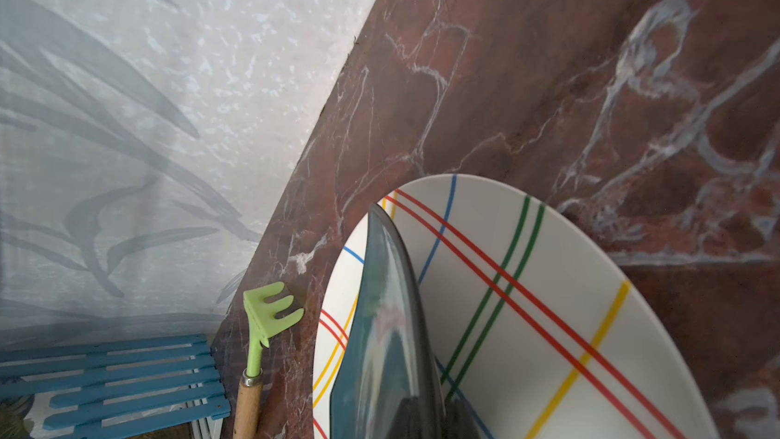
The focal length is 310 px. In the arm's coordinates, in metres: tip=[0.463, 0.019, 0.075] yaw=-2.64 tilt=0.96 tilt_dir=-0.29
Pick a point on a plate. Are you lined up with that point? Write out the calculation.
Plate: pixel (557, 354)
Where the gripper would land, going straight down: (536, 372)
Offset right in the image ≈ 0.015 m
Offset up in the image ≈ 0.011 m
Image right, in the arm's axes = (cos(yaw), sin(yaw)) = (cos(-2.64), sin(-2.64)) = (-0.877, -0.481)
Image up, in the arm's axes = (-sin(yaw), cos(yaw)) = (0.481, -0.877)
Move = offset right × image right + offset up × image up = 0.015 × (-0.877, -0.481) + 0.011 × (0.481, -0.877) = (-0.008, -0.017) m
New position = tip + move = (0.463, 0.019) + (-0.008, -0.017) = (0.455, 0.002) m
Distance to move = √((-0.008)² + (-0.017)²) = 0.019 m
Lined up (within 0.02 m)? 0.019 < 0.02, so yes
